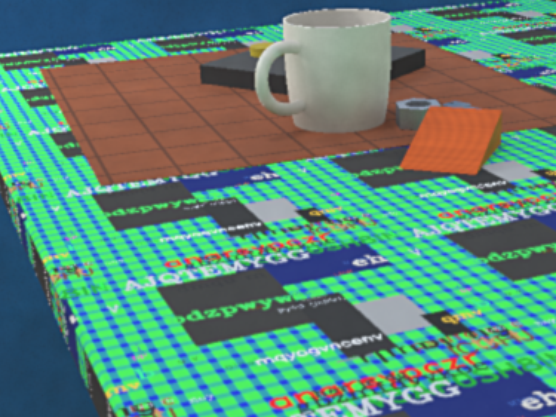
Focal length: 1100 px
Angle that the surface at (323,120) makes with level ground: 81°
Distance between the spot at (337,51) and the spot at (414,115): 78 mm
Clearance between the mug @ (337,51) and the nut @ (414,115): 7 mm
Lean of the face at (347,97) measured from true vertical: 5°
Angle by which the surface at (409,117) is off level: 90°
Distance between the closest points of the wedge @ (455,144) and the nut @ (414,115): 20 mm
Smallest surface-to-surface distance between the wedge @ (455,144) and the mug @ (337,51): 49 mm
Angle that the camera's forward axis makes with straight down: 71°
